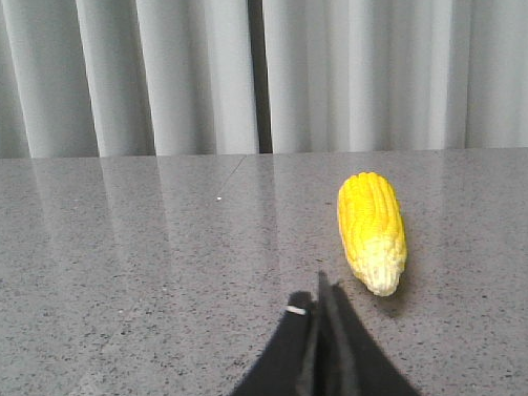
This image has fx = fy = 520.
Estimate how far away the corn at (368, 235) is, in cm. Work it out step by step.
Physical span ≈ 4.6 cm
Opposite edges: (341, 239), (404, 230)
Span in pixels = √((404 − 341)² + (239 − 230)²) = 64 px
Depth = focal length × physical span ÷ span in pixels = 520 × 4.6 ÷ 64 = 37.4 cm
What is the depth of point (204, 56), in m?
0.748
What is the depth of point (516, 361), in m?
0.281
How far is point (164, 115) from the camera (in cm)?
75.9
